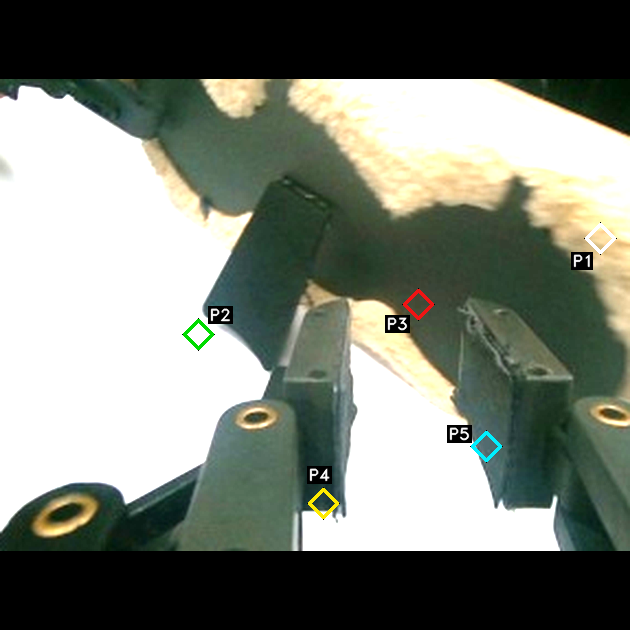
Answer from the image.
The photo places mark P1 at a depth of 10.9 centimeters.
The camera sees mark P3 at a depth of 17.8 centimeters.
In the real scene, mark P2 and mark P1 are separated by 17.5 centimeters, point to point.
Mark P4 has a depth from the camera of 7.3 centimeters.
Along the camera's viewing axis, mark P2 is 23.1 centimeters out.
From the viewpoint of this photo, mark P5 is 8.8 centimeters away.
